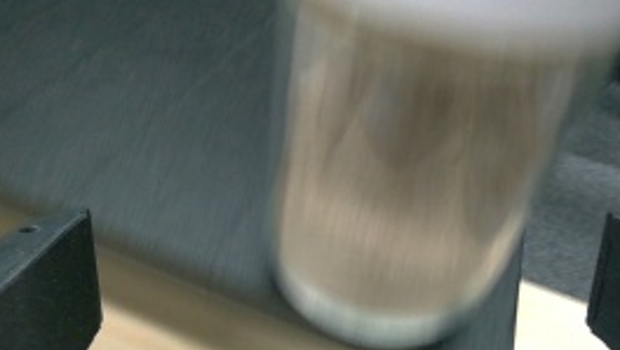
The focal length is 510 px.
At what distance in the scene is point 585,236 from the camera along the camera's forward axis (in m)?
1.560

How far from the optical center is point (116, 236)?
0.156 meters

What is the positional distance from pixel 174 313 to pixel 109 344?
0.160 feet

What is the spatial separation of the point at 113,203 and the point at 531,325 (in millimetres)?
347

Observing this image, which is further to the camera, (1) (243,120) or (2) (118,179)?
(1) (243,120)

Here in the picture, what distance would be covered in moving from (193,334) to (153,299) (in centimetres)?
4.4

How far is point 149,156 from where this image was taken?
183 millimetres

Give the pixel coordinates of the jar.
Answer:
(421, 130)

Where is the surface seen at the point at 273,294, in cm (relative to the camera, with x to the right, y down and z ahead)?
(-1.0, 3.4, 14.5)

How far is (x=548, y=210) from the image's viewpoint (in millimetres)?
1638

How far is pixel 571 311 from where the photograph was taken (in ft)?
1.343

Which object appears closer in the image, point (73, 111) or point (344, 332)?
point (344, 332)

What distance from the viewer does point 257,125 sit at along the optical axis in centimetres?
20.2

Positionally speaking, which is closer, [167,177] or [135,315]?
[167,177]

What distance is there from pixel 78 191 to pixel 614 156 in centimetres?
208.8

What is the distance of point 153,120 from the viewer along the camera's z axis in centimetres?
19.9

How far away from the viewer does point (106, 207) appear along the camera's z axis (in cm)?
16.3

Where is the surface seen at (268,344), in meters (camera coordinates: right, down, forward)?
(-0.029, 0.120, 0.358)
